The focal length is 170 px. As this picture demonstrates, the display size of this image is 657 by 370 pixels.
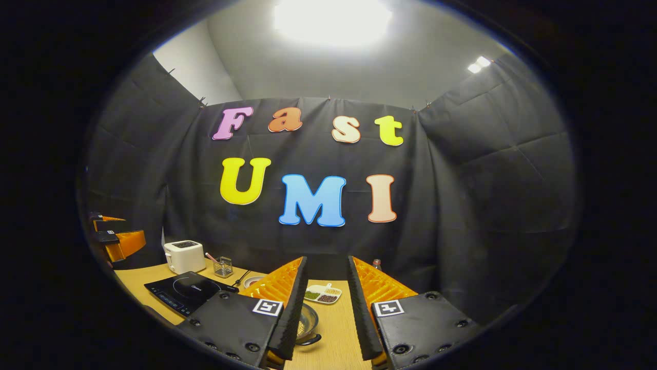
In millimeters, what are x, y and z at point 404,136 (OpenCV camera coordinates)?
(536, -421, 1038)

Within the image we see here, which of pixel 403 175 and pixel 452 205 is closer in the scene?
pixel 452 205

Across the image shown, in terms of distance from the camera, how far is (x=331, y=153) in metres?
0.97

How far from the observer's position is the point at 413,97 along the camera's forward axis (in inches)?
80.93

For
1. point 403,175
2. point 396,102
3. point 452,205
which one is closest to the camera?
point 452,205

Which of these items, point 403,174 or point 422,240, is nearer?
point 422,240

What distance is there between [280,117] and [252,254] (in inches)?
41.25

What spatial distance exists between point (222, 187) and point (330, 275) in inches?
34.72

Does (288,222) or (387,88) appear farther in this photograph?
(387,88)

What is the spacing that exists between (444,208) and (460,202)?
0.10 metres

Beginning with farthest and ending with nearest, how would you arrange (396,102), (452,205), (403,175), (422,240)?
(396,102)
(403,175)
(422,240)
(452,205)

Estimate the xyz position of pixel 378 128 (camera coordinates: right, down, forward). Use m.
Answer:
(0.343, -0.484, 1.052)

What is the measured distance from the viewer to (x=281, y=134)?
1.00 meters

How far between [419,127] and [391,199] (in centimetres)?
69.5

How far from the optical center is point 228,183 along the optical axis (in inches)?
35.08

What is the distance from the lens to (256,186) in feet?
2.95

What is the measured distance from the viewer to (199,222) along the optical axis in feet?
2.62

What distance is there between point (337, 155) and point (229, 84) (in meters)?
2.56

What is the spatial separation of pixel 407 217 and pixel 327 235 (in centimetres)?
47.5

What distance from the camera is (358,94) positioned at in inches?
89.19

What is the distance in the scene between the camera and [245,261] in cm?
79.9

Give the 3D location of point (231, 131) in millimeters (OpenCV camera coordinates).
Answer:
(-714, -471, 979)

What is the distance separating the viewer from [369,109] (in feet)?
3.66
